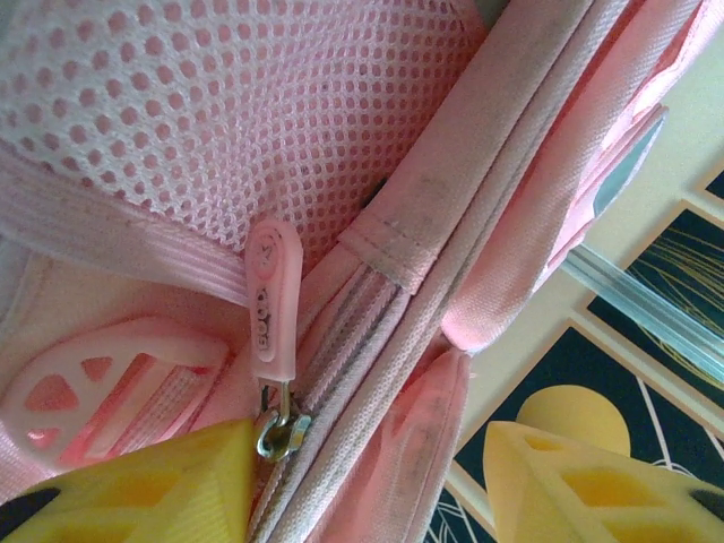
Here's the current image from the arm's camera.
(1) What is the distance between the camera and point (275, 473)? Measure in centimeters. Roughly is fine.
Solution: about 8 cm
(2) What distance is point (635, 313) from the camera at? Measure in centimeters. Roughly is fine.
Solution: about 76 cm
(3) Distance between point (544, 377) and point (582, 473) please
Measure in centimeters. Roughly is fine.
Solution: about 76 cm
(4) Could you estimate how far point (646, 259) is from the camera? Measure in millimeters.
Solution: about 696 mm
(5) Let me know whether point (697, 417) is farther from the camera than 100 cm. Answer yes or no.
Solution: no
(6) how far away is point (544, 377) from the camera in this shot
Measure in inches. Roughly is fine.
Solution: about 30 in
